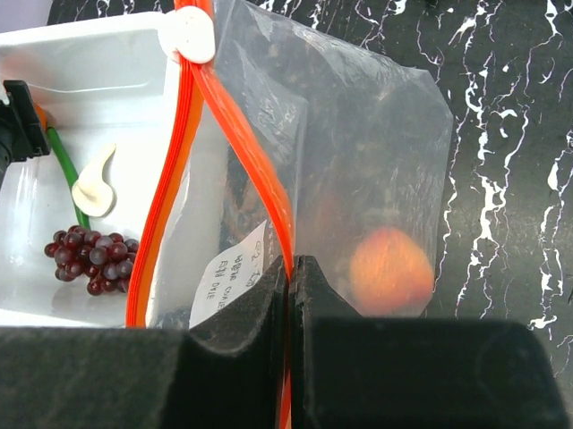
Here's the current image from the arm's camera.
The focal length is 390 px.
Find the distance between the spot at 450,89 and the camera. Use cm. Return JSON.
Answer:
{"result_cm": 39.9}
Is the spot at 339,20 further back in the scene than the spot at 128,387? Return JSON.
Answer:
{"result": true}
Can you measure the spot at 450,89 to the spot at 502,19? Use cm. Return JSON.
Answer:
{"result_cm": 8.8}
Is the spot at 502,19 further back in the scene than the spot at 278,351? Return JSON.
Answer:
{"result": true}
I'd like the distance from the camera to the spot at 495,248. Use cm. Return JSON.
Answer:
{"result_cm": 36.7}
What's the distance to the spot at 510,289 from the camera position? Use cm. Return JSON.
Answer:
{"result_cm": 35.7}
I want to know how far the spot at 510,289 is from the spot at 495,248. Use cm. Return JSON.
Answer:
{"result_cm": 4.1}
